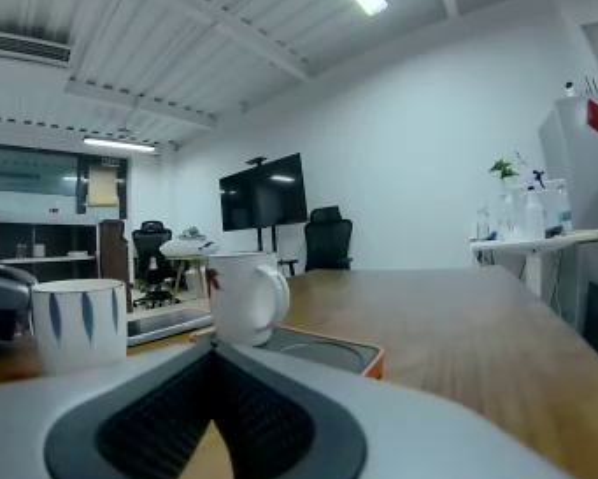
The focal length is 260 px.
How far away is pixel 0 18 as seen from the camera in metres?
0.834

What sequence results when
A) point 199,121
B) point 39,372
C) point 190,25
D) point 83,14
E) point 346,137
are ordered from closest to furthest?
point 39,372, point 83,14, point 190,25, point 346,137, point 199,121

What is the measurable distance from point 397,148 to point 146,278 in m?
3.204

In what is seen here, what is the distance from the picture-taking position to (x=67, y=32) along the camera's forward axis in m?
1.394

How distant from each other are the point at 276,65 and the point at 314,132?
96.5 centimetres

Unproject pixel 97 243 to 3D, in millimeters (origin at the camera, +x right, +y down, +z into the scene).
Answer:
(-1445, 55, 1553)

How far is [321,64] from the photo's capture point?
2860 millimetres

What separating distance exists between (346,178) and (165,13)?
7.865 feet

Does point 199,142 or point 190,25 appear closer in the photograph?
point 190,25

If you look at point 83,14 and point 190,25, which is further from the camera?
point 190,25

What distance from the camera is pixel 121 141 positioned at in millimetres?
3325

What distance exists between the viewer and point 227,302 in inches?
9.56

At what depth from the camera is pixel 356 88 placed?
8.756ft

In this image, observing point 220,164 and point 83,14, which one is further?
point 220,164

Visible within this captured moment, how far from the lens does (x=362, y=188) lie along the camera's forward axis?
2.717m

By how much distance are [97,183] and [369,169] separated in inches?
164.44

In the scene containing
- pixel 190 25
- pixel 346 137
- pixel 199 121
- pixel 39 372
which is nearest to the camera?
pixel 39 372

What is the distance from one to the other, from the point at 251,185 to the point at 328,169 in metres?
0.903

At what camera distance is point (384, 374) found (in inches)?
9.44

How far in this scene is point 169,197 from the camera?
4.483m

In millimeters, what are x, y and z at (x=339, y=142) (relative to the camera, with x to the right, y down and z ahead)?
(463, -1018, 2814)

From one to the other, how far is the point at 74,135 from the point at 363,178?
14.865 ft

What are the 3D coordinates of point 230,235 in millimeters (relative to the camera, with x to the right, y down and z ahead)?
(-952, -43, 3661)
